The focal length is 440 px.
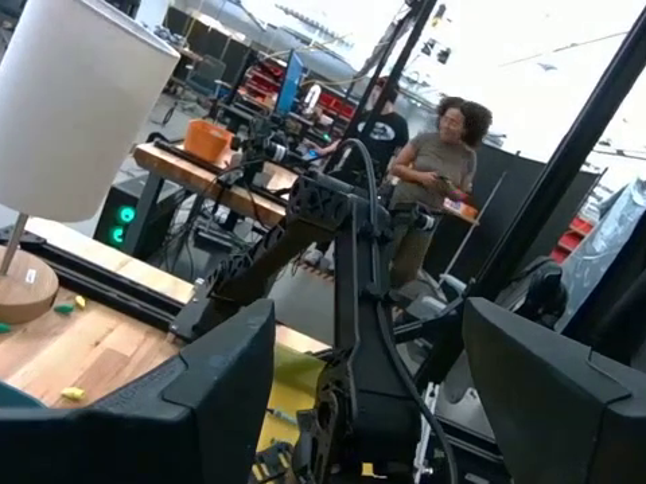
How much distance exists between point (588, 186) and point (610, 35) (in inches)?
53.82

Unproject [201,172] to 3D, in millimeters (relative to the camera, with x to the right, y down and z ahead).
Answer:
(-478, -273, 1729)

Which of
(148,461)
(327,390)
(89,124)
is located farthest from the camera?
(89,124)

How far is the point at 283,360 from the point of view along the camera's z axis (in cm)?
71.9

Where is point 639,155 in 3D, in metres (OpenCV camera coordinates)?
(2.911, -0.798, 3.897)

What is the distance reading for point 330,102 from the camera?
4.666 m

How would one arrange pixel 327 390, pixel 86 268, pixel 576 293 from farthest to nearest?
pixel 576 293, pixel 86 268, pixel 327 390

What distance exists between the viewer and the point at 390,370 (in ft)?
1.102

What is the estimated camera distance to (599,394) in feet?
0.197

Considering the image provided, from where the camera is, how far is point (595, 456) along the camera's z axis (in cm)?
6.0

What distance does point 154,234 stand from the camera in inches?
89.16

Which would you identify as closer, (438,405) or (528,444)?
(528,444)

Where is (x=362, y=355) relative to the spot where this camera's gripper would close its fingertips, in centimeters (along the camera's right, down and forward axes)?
(1.8, 6.7, 22.3)

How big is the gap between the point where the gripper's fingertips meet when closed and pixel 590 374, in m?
0.052

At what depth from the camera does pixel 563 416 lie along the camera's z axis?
0.220 feet

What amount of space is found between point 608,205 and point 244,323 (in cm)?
310.3

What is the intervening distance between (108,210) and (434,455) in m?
1.929

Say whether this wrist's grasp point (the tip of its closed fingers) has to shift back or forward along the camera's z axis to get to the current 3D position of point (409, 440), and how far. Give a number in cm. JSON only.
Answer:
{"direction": "forward", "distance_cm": 20.0}

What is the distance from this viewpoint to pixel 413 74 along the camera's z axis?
492.2 cm

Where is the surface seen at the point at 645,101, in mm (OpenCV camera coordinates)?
(2817, -1230, 3708)

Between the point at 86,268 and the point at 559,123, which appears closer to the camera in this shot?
the point at 86,268

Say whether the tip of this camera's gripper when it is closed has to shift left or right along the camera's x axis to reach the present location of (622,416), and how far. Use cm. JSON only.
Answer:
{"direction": "right", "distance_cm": 2.6}

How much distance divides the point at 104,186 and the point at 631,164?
458.9 centimetres

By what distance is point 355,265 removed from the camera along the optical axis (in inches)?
15.26

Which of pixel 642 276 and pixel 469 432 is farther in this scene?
pixel 642 276

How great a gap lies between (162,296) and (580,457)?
783mm

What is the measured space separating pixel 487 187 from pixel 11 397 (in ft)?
13.336
